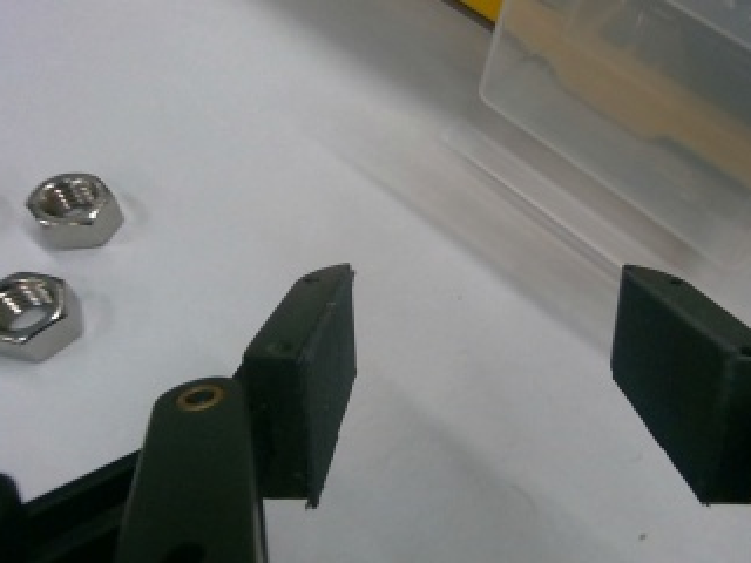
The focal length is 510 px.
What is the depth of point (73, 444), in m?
0.128
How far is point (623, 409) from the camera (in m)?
0.162
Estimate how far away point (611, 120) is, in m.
0.243
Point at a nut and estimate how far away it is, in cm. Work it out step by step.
Position in the image: (26, 310)
Edges: (28, 273), (28, 357)
Span in pixels = 357 - 273 = 84 px
Real span ~ 2.3 cm
Distance from the camera = focal length * real span / span in pixels = 510 * 2.3 / 84 = 14.0 cm
